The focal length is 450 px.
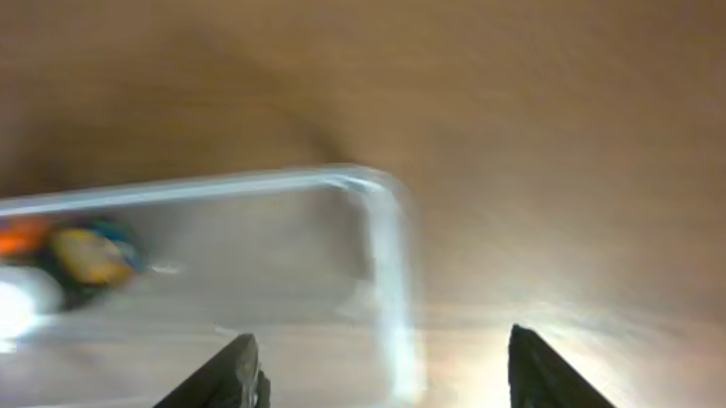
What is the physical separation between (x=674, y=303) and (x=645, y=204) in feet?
0.274

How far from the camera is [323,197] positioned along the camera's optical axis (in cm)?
31.7

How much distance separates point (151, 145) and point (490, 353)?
0.291m

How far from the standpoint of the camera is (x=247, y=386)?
0.089m

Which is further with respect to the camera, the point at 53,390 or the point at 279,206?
the point at 53,390

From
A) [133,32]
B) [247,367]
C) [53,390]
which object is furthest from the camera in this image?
[53,390]

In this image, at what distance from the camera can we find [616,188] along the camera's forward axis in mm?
321

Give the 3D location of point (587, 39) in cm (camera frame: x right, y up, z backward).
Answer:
(15.3, 11.3, -30.1)

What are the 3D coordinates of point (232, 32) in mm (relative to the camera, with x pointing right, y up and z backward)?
(-87, 115, -296)

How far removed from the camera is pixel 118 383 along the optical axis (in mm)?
341

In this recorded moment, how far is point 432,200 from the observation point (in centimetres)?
31.9

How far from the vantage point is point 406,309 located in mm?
334

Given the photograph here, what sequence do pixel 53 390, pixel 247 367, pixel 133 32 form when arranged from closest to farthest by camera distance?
1. pixel 247 367
2. pixel 133 32
3. pixel 53 390

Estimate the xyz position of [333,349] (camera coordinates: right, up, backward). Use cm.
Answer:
(-2.2, -10.9, -33.9)

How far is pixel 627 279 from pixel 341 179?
226 millimetres

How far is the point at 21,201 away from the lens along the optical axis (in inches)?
12.35

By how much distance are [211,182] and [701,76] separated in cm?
35.1

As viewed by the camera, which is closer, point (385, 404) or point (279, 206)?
point (279, 206)

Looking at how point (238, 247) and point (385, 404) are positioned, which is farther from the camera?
point (385, 404)

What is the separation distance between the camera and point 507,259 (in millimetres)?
329

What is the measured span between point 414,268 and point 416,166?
0.075m

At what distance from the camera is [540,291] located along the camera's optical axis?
0.334 meters
